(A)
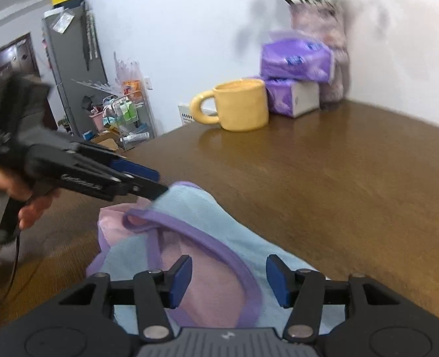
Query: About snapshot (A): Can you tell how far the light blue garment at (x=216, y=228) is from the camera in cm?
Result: 21.3cm.
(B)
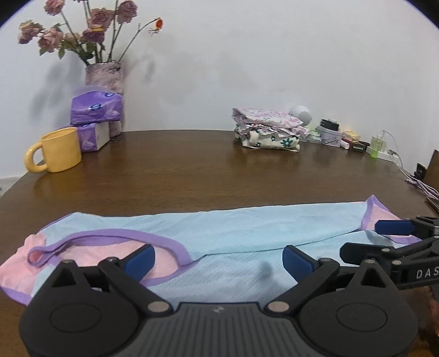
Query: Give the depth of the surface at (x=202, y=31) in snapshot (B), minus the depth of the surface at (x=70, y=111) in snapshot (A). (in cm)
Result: -171.0cm.
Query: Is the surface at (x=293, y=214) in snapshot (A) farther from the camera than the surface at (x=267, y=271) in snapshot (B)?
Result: Yep.
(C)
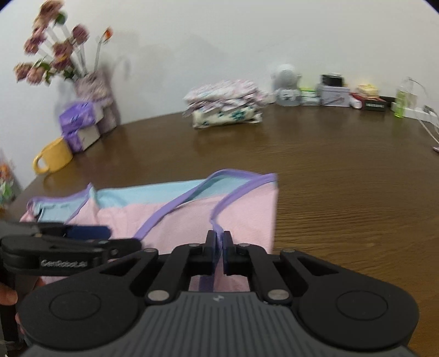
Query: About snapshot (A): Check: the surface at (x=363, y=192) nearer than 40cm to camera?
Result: Yep.
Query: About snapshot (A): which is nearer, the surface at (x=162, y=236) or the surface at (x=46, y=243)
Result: The surface at (x=162, y=236).
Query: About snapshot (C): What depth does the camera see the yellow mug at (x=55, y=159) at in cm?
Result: 47.2cm.
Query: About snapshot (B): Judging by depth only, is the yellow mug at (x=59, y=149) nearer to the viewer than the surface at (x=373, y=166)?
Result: Yep.
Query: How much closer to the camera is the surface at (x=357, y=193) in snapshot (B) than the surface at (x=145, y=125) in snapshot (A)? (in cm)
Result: 145.0cm.
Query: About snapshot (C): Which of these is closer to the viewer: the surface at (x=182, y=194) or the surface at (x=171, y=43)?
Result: The surface at (x=182, y=194).
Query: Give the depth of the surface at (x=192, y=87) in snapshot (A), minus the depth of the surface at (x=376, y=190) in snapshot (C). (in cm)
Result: 93.4cm.
